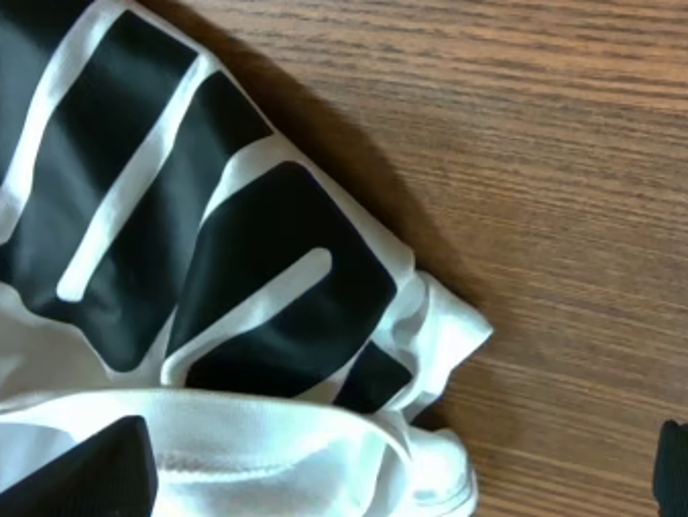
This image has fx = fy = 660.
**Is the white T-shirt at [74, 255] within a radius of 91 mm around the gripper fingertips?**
No

